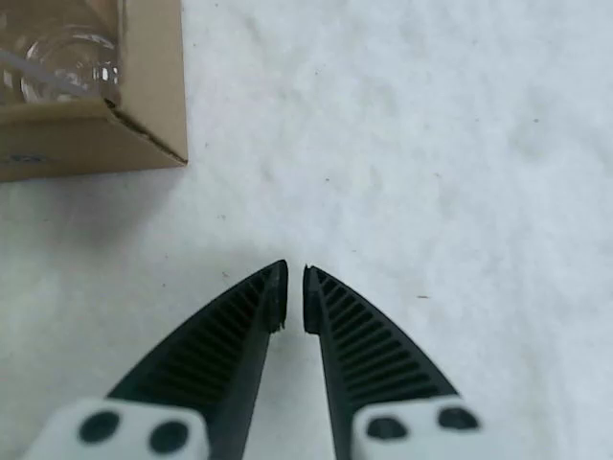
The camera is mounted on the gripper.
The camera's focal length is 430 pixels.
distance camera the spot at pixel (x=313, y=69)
Relative to the camera, the spot at pixel (x=313, y=69) sits at a depth of 18.1cm.

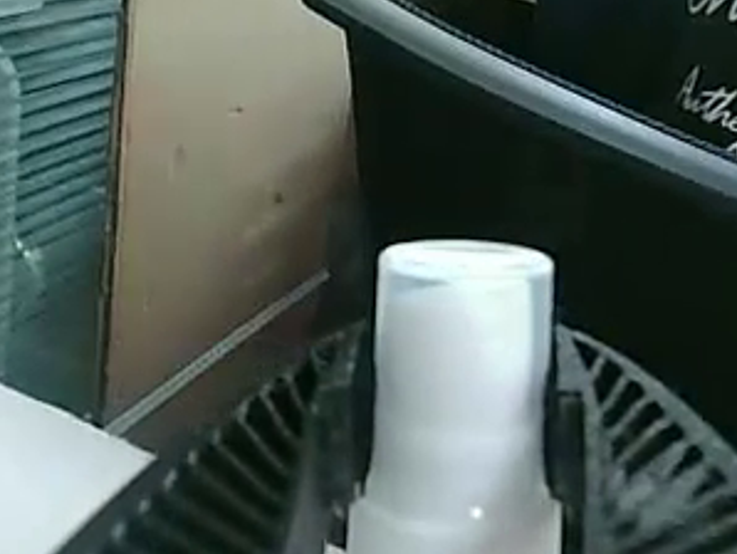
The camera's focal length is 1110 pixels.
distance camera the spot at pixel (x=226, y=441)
Relative to the camera, the spot at pixel (x=226, y=441) sits at a depth of 11.6cm.

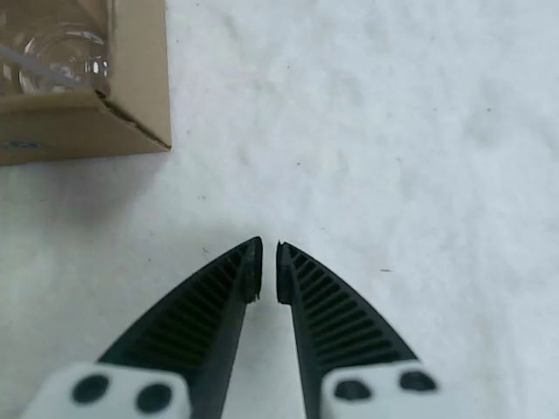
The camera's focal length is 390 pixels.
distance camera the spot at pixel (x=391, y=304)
Relative to the camera, the spot at pixel (x=391, y=304) sits at a depth of 16.8cm.

